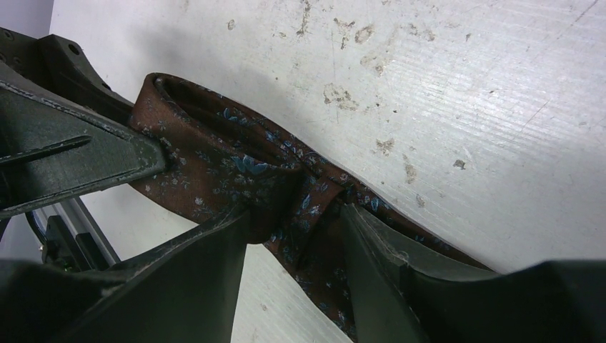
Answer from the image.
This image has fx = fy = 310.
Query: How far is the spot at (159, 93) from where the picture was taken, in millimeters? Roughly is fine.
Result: The spot at (159, 93) sits about 148 mm away.
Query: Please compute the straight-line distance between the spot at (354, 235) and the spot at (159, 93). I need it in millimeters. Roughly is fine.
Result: Straight line: 112 mm.
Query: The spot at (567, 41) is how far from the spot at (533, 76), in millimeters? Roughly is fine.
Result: They're about 14 mm apart.
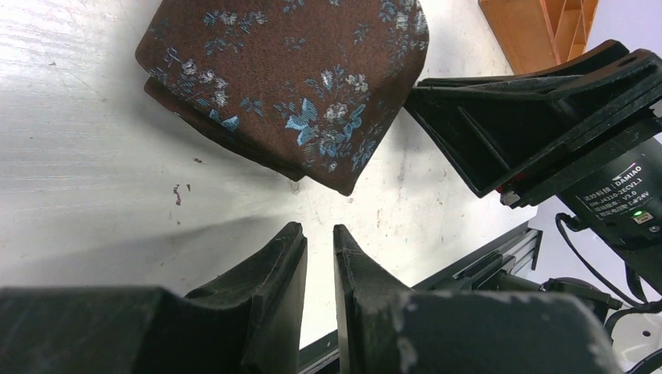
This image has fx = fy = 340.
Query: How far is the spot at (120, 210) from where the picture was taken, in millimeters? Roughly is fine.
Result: The spot at (120, 210) sits about 122 mm away.
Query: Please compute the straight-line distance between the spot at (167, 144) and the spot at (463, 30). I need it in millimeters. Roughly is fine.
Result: Straight line: 268 mm.
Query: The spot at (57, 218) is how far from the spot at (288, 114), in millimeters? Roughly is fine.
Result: They're about 84 mm apart.
